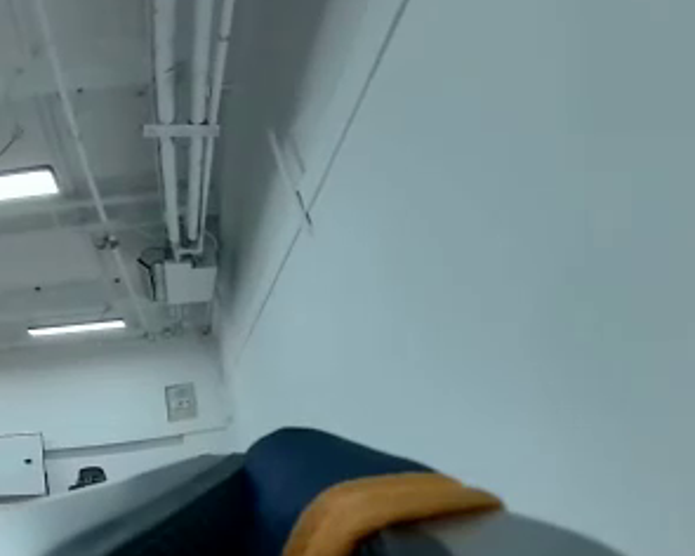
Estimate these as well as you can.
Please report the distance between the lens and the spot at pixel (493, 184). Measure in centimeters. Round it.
That's 72 centimeters.
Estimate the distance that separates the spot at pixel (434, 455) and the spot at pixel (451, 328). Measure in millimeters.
Straight line: 374 millimeters.
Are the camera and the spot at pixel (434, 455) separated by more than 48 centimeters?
yes
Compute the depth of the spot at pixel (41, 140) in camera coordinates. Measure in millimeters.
The spot at pixel (41, 140) sits about 1931 millimeters away.
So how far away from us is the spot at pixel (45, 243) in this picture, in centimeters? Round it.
It's 273 centimeters away.
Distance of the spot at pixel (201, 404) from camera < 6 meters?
yes
